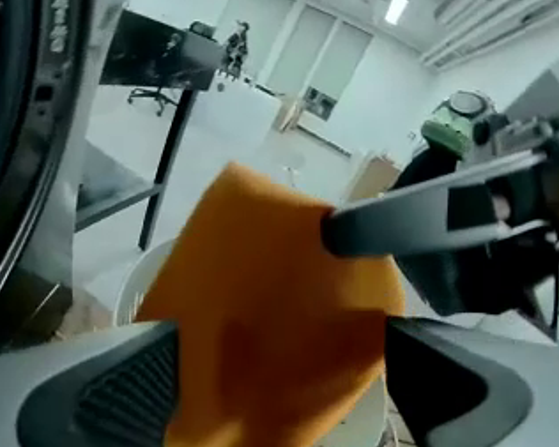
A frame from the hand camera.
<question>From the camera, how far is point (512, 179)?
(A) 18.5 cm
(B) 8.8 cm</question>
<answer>B</answer>
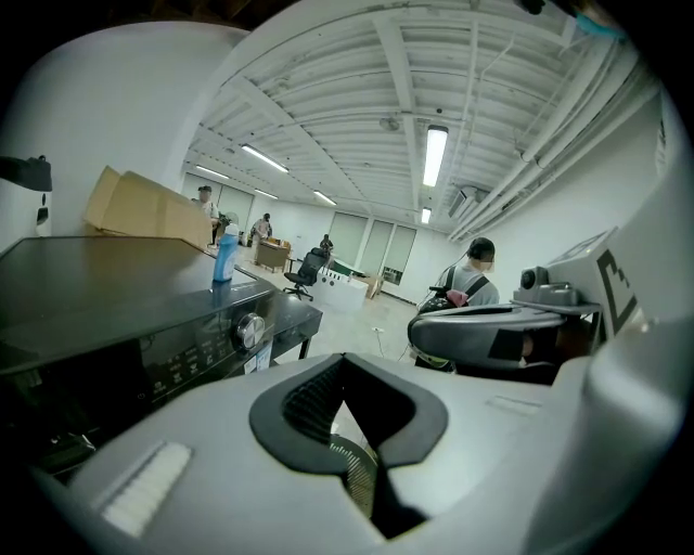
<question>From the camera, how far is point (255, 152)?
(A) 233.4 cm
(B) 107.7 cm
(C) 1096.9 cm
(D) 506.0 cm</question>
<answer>A</answer>
